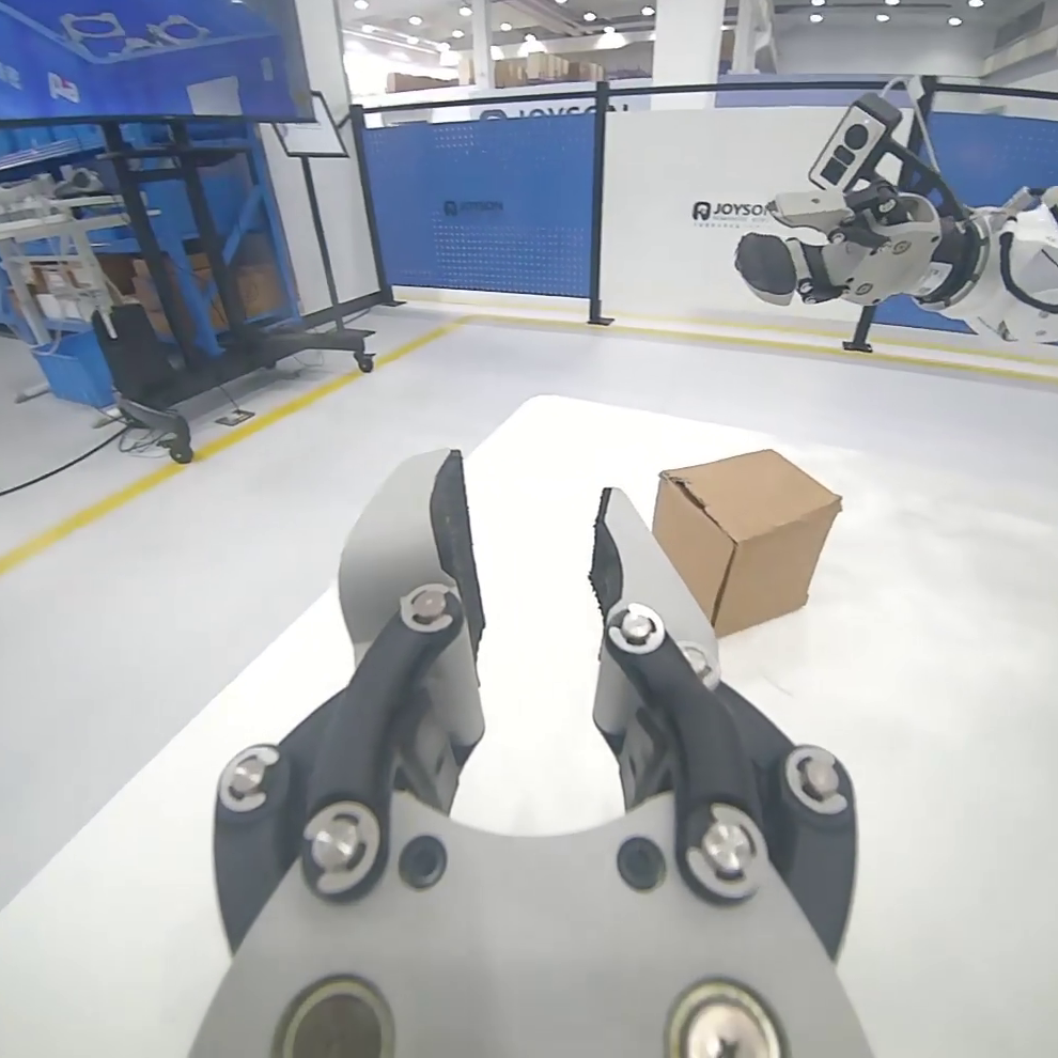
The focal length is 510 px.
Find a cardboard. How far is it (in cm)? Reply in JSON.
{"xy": [743, 527], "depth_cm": 28.7}
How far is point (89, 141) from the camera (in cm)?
172.2
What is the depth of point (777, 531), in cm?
28.6
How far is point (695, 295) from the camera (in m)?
2.790
